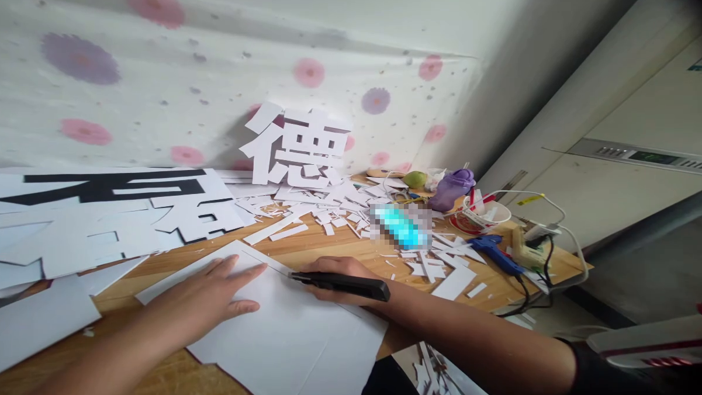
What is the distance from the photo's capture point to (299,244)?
0.372m

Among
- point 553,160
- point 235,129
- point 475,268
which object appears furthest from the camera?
point 553,160

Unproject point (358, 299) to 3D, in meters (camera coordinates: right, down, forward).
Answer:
(0.010, 0.177, 0.249)

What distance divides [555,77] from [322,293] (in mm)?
1138

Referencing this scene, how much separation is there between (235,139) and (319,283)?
1.717 feet

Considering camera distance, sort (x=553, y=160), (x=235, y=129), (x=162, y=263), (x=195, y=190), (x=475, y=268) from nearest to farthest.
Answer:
(x=162, y=263), (x=475, y=268), (x=195, y=190), (x=235, y=129), (x=553, y=160)

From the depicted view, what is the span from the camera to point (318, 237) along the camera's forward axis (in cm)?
39.6

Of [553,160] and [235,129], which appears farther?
[553,160]

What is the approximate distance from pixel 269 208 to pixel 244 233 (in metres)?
0.103

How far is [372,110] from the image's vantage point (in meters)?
0.555

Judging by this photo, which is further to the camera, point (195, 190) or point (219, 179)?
point (219, 179)

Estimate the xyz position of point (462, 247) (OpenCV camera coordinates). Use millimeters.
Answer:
(251, 149, 426)

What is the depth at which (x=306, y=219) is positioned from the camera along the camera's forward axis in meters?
0.439

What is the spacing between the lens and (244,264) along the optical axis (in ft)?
0.979

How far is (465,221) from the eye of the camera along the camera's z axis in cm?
46.9

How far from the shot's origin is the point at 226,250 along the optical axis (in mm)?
334

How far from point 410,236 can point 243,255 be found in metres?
0.341

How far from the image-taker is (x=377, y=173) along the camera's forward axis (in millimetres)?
701

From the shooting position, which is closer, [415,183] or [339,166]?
[339,166]

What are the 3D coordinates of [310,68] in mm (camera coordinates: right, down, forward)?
(-99, -418, 421)

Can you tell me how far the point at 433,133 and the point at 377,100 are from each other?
303 millimetres

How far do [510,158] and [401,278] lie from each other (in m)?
0.866

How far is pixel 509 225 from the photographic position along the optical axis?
57.4 cm
